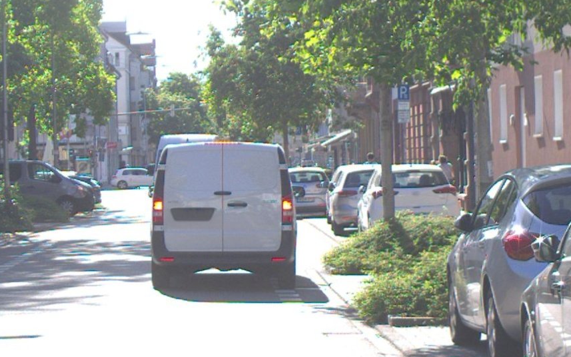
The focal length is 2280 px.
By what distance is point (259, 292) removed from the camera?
28.3 meters

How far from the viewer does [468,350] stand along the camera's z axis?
1883cm

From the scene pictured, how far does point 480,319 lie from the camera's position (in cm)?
1899

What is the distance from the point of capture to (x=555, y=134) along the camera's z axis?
51.1 m

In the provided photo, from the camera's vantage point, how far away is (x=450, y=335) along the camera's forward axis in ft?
67.7

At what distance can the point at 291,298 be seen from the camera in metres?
26.8

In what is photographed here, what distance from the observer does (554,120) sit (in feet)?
168
